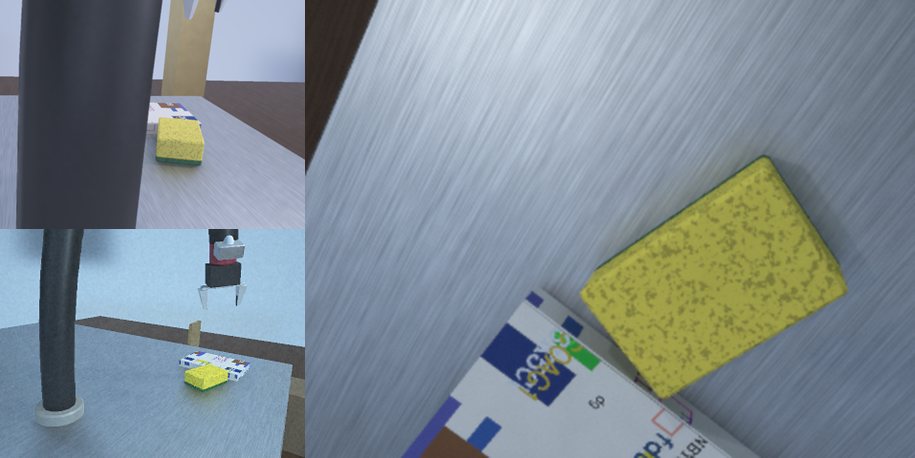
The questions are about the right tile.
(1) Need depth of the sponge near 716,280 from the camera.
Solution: 279 millimeters
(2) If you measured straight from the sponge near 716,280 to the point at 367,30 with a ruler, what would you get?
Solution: 188 millimeters
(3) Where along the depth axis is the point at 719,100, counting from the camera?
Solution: 292 millimeters
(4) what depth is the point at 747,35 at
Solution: 283 millimeters
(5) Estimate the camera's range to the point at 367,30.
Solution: 317 millimeters
